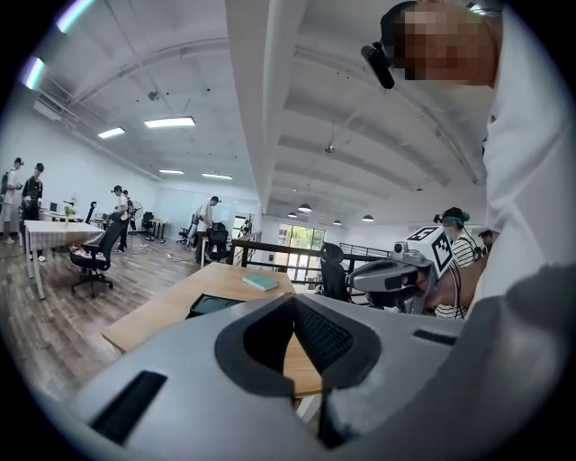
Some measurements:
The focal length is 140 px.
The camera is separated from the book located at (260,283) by 0.95 m.
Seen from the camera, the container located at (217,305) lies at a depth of 0.51 m.
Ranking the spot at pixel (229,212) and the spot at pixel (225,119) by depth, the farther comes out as the spot at pixel (229,212).
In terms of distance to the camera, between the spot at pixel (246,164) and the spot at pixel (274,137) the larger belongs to the spot at pixel (246,164).
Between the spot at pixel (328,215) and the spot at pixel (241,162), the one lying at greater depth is the spot at pixel (328,215).
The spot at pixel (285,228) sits 5.65 m from the camera.
